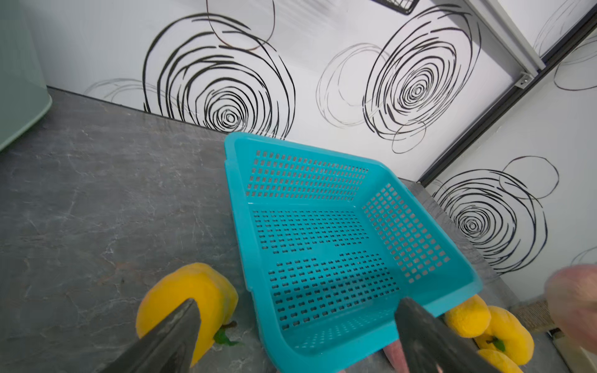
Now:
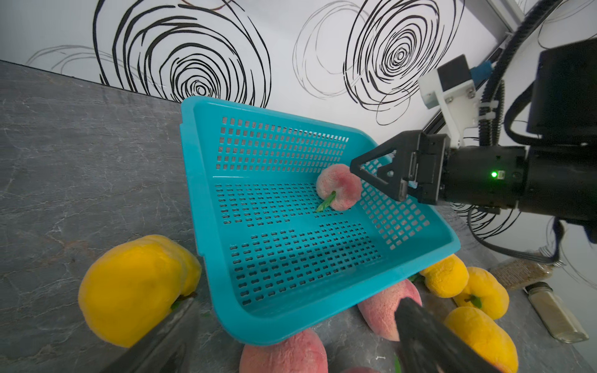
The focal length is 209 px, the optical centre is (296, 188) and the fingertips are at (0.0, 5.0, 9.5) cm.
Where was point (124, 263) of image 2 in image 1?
[178, 291]
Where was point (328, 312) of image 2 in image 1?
[362, 352]
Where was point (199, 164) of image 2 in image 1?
[241, 194]
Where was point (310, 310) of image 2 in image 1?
[345, 349]
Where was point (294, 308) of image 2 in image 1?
[329, 347]
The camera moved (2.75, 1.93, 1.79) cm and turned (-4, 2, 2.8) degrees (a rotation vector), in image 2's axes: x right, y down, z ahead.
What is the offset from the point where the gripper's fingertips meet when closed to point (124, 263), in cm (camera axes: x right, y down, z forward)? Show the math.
Match in image 1: (178, 291)
Lens distortion: small
Corrected for the turn = (178, 291) rotated by (4, -2, -2.8) degrees = (177, 281)
Disparity in x = 177 - 124 = 53 px
Pixels from centre = 177 - 296 = -119 px
Depth = (focal length * move right - pixels from centre * move ahead) / disparity = (209 * 2.75 - (-119) * 1.79) / 53 = (574.75 - (-213.01)) / 53 = 787.76 / 53 = 14.9 cm
Right of the camera ~ -12.3 cm
Down from the camera ~ 5.0 cm
From the fingertips = (right, down, depth) - fingertips = (-12.3, 5.0, 14.9) - (0.0, 5.0, 9.5) = (-12.3, 0.0, 5.4) cm
Between the fingers? no
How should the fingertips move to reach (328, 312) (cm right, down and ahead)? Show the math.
Match in image 1: (362, 352)
Lens distortion: small
Corrected for the turn = (362, 352) rotated by (4, -2, -2.8) degrees = (358, 325)
Disparity in x = 358 - 328 = 30 px
Pixels from centre = 358 - 296 = 62 px
Depth = (focal length * move right - pixels from centre * move ahead) / disparity = (209 * 2.75 - 62 * 1.79) / 30 = (574.75 - 110.98) / 30 = 463.77 / 30 = 15.5 cm
Right of the camera ~ 2.4 cm
Down from the camera ~ 8.6 cm
From the fingertips = (right, down, depth) - fingertips = (2.4, 8.6, 15.5) - (0.0, 5.0, 9.5) = (2.4, 3.6, 6.0) cm
Between the fingers? no
